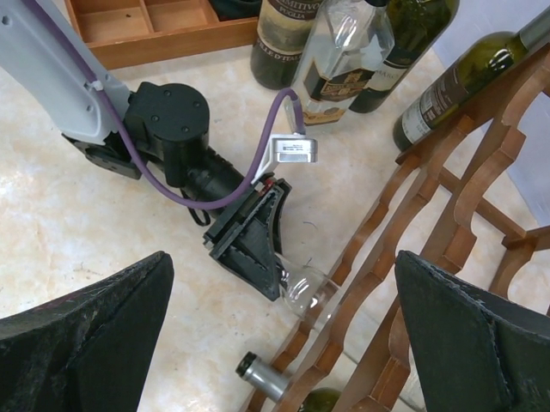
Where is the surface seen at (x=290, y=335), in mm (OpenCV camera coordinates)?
(18, 153, 437)

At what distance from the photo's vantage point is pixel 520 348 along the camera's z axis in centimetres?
6.8

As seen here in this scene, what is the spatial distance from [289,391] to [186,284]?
0.188 metres

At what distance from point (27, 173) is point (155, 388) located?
29.0 cm

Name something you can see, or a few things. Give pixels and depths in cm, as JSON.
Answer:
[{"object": "silver cap", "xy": [260, 371], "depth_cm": 39.5}]

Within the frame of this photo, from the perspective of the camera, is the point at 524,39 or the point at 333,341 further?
the point at 524,39

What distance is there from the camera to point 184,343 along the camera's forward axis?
0.429 metres

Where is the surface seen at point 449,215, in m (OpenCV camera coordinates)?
(0.125, 0.007, 0.258)

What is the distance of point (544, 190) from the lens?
55.2cm

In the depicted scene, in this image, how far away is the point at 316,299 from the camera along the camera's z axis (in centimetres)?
42.9

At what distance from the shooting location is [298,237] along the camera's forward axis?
1.597ft

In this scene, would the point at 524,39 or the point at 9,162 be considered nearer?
the point at 524,39

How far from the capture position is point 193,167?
385 millimetres

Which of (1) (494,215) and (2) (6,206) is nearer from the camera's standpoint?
(2) (6,206)

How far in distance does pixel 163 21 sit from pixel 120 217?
28.6 cm

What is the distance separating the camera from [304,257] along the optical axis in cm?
48.1

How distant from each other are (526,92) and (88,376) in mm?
354

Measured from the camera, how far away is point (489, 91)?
36.7 centimetres
